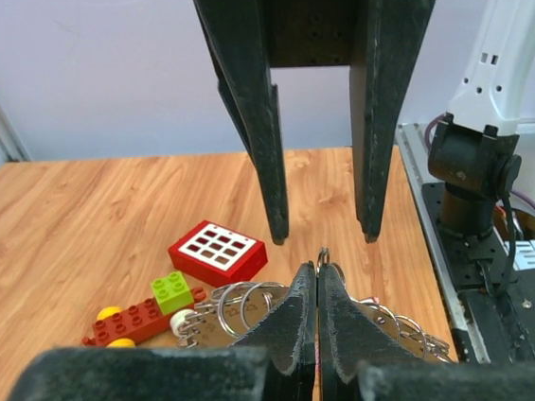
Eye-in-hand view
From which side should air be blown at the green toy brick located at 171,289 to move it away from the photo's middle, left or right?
Right
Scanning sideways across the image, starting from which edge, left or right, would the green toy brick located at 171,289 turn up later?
Right
